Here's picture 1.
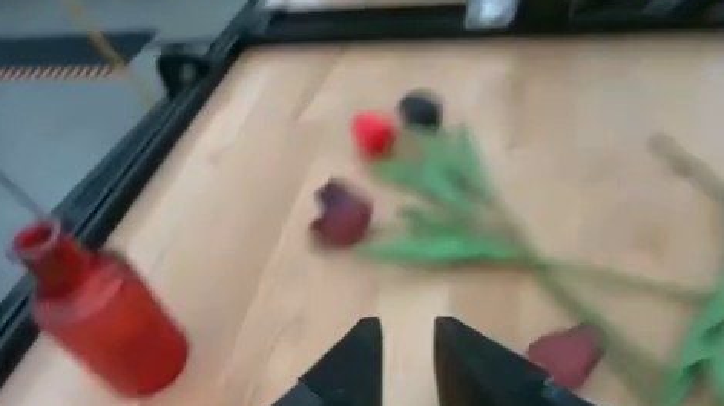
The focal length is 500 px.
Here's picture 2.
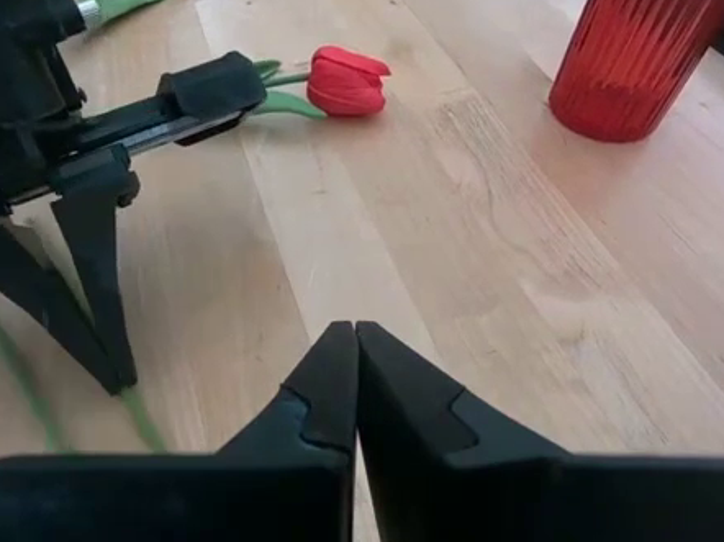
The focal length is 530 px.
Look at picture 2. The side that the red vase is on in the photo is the right.
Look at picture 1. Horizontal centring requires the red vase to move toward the right.
